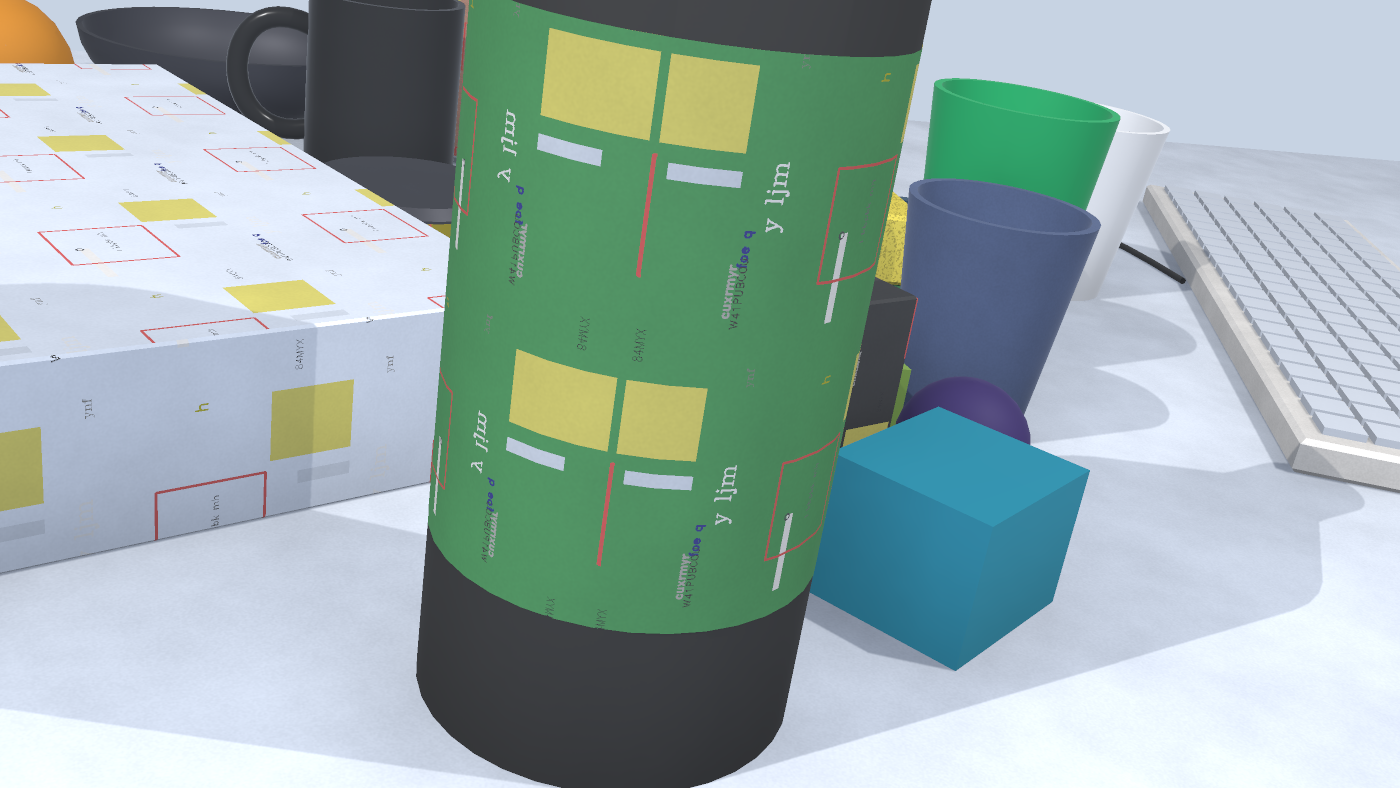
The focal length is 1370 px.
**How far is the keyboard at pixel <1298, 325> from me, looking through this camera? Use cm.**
62.9

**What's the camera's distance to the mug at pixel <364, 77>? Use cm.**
63.4

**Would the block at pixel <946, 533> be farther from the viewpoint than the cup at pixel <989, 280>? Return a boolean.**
False

